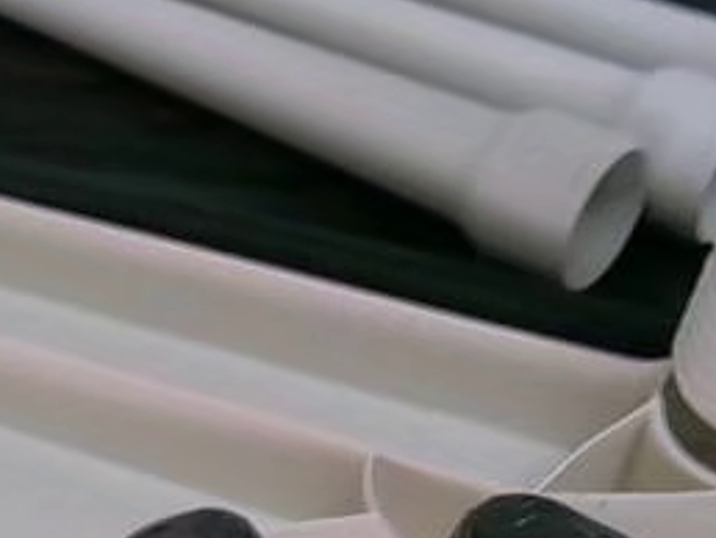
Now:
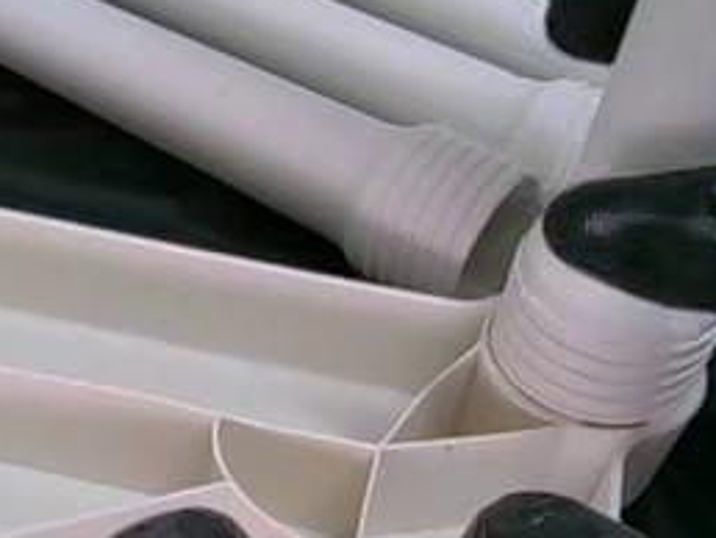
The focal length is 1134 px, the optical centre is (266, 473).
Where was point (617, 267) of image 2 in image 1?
moved
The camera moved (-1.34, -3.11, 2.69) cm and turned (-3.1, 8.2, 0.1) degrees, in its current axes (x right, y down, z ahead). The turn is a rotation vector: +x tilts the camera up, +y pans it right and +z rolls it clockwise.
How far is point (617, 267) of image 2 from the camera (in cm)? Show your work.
In image 1: it moved, so can't triangulate
Depth ≈ 19.4 cm
